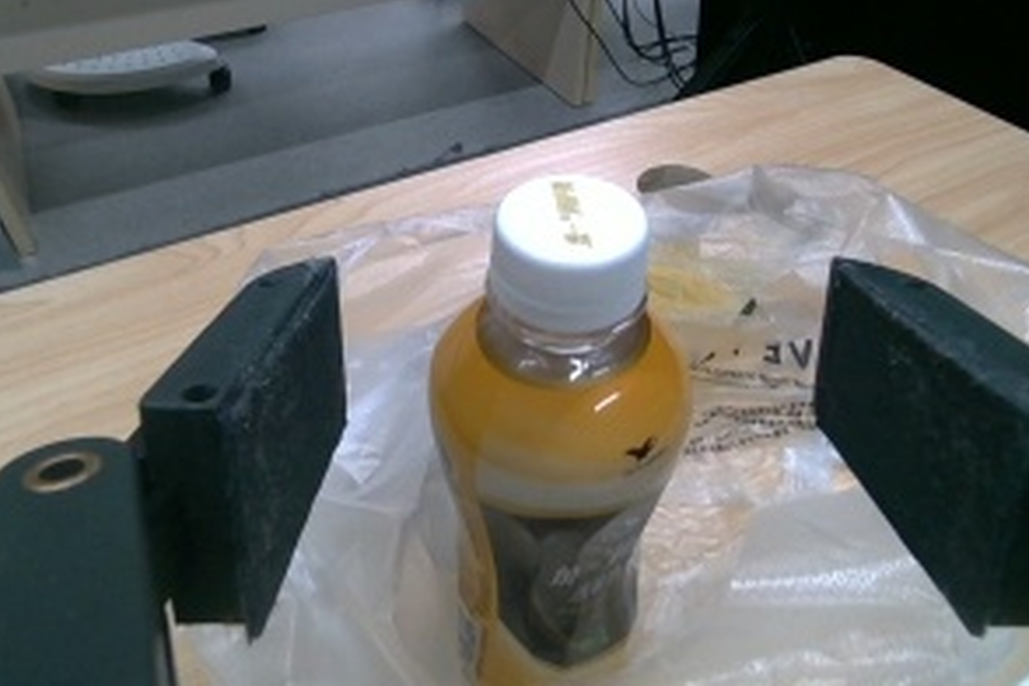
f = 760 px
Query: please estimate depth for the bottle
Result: 14.7 cm
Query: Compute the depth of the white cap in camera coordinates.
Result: 13.5 cm
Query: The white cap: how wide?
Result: 2.8 cm
